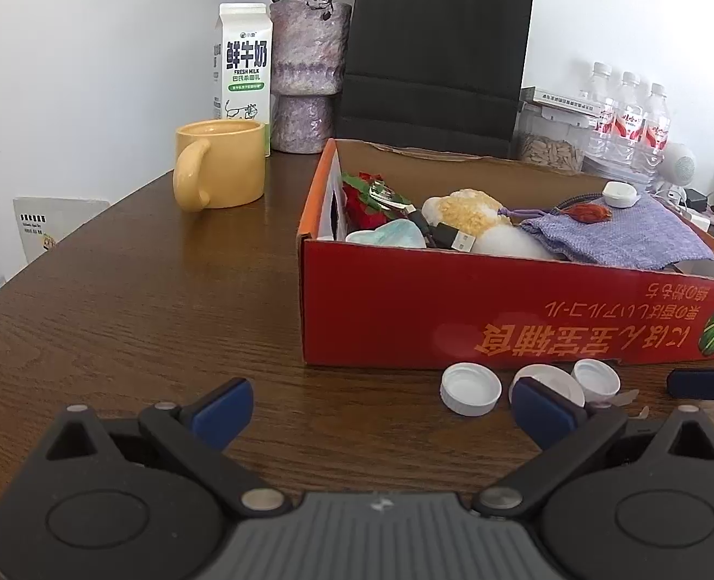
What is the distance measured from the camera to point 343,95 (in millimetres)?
545

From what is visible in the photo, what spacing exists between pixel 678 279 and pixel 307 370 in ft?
0.693

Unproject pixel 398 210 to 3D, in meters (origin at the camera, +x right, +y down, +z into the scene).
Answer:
(0.035, -0.069, 0.348)

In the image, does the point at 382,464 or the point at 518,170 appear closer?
the point at 382,464

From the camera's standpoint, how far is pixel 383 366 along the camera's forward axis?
0.206 meters

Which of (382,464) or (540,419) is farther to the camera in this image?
(382,464)

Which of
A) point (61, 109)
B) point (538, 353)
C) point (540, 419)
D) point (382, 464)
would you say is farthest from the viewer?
point (61, 109)

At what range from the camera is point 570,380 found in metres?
0.191

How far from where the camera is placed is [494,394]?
7.19 inches

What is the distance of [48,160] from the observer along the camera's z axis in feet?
2.521

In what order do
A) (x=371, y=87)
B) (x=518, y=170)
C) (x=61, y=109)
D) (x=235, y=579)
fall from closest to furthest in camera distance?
(x=235, y=579), (x=518, y=170), (x=371, y=87), (x=61, y=109)

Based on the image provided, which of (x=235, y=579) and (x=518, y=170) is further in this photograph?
(x=518, y=170)

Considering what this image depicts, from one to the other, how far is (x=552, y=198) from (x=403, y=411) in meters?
0.310

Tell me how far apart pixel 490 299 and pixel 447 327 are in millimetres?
25

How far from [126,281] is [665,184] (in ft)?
2.720

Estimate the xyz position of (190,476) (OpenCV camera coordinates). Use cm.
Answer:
(-3.3, 3.6, 6.9)

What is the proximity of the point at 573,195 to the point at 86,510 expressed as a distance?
45.3 centimetres

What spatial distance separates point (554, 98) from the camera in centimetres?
44.2

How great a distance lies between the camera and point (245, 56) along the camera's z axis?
1.561ft

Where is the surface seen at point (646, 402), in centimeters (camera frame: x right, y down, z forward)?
(16.7, 6.7, 18.6)

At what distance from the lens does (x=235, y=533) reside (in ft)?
0.167

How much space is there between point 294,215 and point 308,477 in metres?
0.275

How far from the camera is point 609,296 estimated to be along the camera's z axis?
0.590ft
